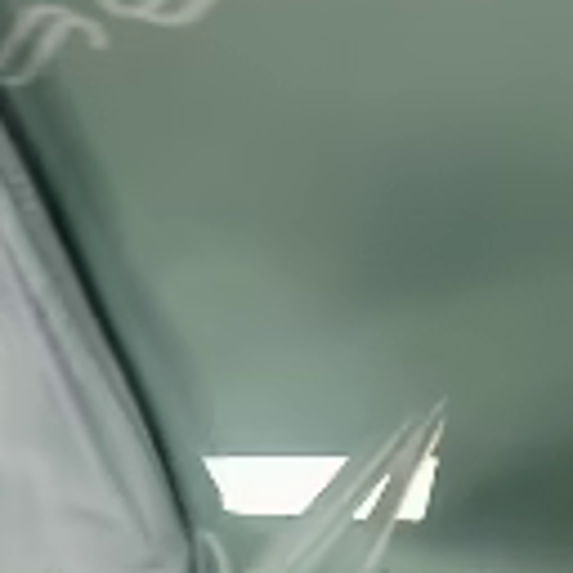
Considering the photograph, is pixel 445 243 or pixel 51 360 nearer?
pixel 445 243

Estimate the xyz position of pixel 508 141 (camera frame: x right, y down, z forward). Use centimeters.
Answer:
(2.7, -1.8, 13.1)

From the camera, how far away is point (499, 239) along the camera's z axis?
0.14m

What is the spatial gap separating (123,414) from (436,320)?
70 millimetres

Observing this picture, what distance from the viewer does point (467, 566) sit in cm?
16.3

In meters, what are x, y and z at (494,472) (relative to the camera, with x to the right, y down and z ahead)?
(0.031, 0.028, 0.153)

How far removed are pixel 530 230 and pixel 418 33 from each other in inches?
1.10

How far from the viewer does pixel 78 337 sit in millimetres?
186

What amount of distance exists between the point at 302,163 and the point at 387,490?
5.5cm

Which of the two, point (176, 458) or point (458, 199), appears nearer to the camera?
point (458, 199)

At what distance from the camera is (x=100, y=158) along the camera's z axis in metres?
0.17

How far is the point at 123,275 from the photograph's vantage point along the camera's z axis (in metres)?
0.18

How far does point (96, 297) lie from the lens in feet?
0.60

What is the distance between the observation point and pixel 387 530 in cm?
17.0

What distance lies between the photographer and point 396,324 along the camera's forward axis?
15.0 centimetres

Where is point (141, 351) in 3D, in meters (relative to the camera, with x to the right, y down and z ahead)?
(-0.026, 0.011, 0.182)

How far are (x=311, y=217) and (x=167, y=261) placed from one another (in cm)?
3.0

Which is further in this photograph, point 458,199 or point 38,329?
point 38,329

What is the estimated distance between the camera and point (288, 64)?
0.467 feet

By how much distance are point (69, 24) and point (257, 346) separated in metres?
0.06

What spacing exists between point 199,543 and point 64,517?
0.03 m
